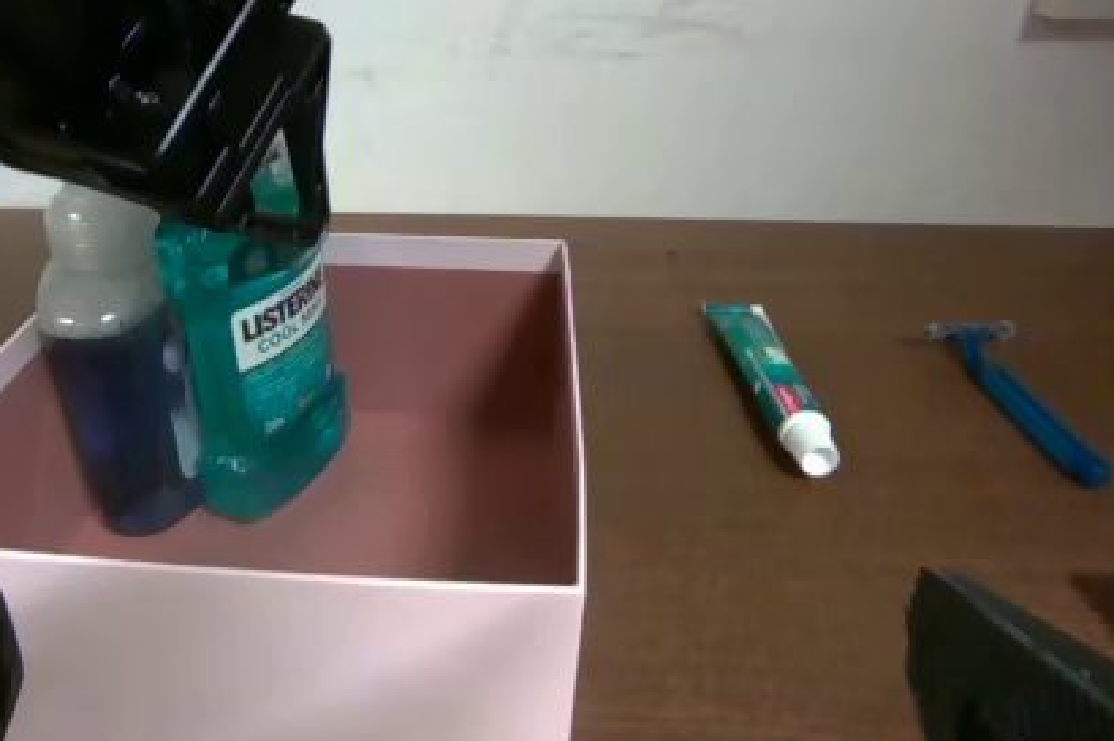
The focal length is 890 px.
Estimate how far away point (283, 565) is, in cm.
33.7
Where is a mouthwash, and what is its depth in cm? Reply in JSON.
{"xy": [104, 313], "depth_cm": 30.9}
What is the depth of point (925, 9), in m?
0.544
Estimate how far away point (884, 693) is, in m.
0.286
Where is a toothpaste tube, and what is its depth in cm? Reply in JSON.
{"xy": [800, 422], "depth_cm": 38.0}
